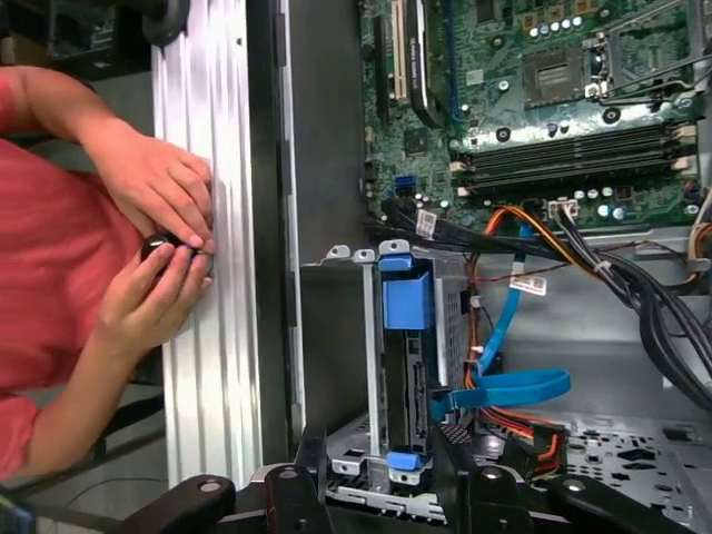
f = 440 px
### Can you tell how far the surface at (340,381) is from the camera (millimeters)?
~337 millimeters

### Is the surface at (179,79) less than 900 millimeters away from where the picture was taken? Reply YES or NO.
YES

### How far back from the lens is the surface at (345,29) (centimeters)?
~37.9 centimeters

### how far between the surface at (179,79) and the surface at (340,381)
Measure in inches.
~17.1 inches

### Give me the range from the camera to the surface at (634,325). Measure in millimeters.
~326 millimeters

